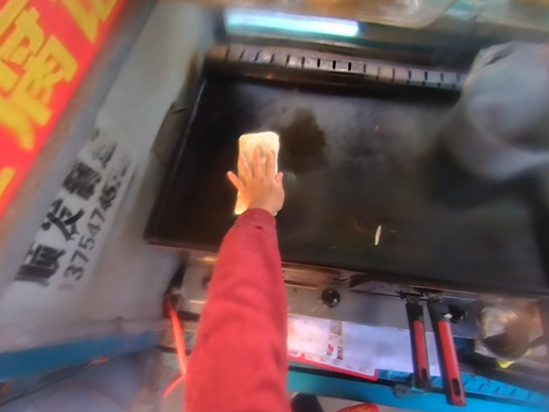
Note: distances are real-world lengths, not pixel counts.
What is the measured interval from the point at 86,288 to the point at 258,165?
0.379m

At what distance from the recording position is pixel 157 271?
0.712 meters

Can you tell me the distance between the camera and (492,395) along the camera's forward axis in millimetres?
694

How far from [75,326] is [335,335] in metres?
0.596

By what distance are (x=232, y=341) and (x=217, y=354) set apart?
18mm

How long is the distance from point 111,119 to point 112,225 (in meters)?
0.192

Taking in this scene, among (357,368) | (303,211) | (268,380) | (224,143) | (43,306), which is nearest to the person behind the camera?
(268,380)

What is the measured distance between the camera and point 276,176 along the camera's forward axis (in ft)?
1.887

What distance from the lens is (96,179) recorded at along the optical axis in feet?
1.484

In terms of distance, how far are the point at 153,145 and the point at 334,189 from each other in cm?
40.8

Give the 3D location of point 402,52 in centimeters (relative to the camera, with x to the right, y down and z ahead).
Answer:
(31.6, -37.5, 63.3)

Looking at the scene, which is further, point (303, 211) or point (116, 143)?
point (303, 211)

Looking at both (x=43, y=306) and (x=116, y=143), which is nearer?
(x=43, y=306)

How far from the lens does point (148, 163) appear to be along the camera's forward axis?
0.597 m

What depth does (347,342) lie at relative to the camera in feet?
2.399

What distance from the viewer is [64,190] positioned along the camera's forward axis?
391mm

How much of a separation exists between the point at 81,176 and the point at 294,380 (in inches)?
27.37

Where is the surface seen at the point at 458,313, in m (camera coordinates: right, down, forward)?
(0.482, 0.283, 0.671)

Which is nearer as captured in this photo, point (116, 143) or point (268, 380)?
point (268, 380)

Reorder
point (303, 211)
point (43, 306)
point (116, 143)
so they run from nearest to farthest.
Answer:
point (43, 306) < point (116, 143) < point (303, 211)

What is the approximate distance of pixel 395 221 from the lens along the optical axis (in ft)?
1.841

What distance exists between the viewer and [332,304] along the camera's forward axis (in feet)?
2.336

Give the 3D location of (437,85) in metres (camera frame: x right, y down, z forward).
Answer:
(0.378, -0.278, 0.592)
